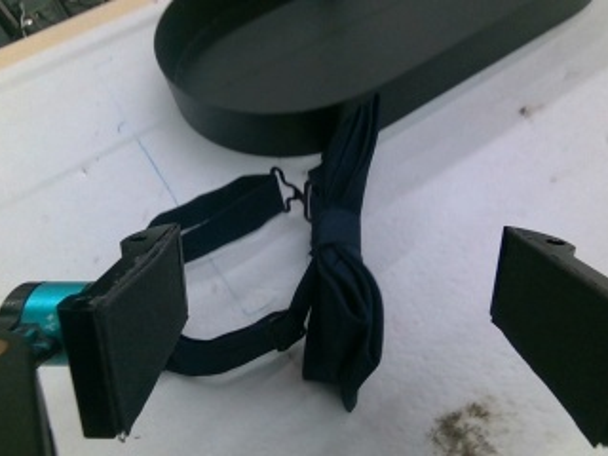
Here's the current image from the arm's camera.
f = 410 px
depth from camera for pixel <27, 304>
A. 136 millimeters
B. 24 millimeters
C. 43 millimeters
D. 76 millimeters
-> D.
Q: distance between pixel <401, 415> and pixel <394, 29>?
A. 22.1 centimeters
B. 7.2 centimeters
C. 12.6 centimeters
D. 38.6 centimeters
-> A.
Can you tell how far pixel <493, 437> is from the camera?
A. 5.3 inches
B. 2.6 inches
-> A.
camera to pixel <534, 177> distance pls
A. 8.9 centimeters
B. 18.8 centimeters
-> B.
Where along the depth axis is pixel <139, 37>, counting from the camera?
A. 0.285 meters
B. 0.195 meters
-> A.
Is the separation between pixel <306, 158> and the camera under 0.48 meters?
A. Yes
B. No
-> A.
